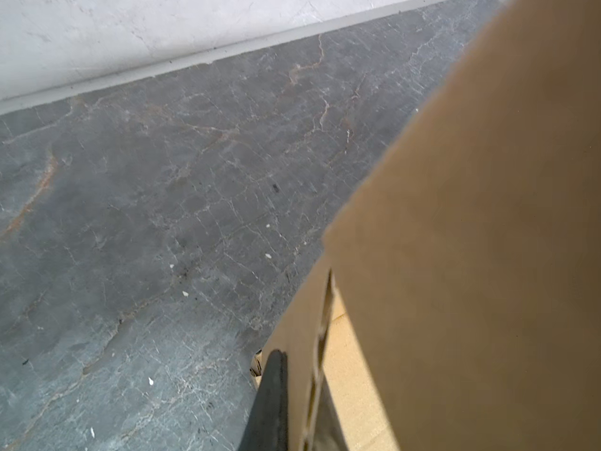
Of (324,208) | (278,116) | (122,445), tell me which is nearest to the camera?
(122,445)

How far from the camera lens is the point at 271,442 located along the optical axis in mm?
69

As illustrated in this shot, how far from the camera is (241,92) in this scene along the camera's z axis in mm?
346

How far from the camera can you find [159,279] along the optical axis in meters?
0.255

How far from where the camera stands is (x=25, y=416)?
0.686ft

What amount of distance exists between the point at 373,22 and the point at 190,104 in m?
0.313

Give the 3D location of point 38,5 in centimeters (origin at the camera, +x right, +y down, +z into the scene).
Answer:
(-22.6, -17.6, 25.1)

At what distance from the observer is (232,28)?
14.87 inches

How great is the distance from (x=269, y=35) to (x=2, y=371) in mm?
397

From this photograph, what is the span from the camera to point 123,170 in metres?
0.281

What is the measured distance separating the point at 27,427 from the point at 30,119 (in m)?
0.232

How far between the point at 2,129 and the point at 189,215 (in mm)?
180

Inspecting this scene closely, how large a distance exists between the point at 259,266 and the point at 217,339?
0.062 meters

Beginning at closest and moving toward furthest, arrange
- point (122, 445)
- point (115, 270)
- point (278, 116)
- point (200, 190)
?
point (122, 445) → point (115, 270) → point (200, 190) → point (278, 116)

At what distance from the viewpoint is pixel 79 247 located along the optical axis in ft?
0.820

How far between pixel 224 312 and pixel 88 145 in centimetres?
18.9

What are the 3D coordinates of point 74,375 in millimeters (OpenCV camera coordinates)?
(-151, 93, 222)

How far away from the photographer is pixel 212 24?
0.358m

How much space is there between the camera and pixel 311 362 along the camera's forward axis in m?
0.080

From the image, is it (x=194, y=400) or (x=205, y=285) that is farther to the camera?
(x=205, y=285)

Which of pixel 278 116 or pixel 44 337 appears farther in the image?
pixel 278 116

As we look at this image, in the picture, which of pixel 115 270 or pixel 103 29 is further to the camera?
pixel 103 29

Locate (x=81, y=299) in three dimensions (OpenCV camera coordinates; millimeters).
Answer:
(-161, 50, 238)
